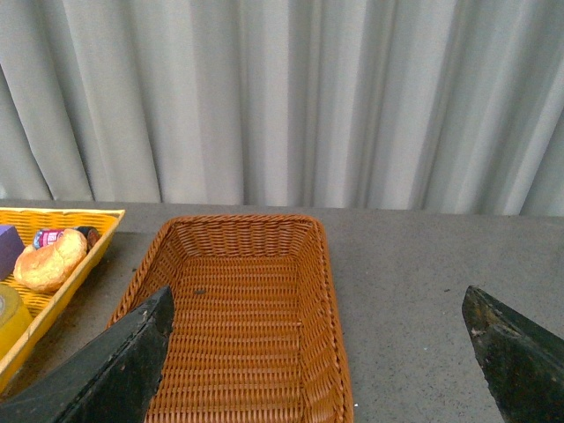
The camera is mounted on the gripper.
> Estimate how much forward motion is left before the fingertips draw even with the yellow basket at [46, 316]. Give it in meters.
Approximately 0.209 meters
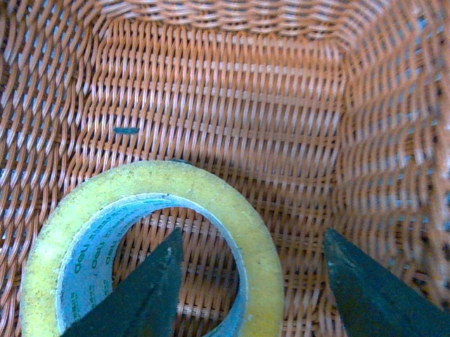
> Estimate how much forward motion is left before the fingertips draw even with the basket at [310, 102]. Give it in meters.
Approximately 0.101 meters
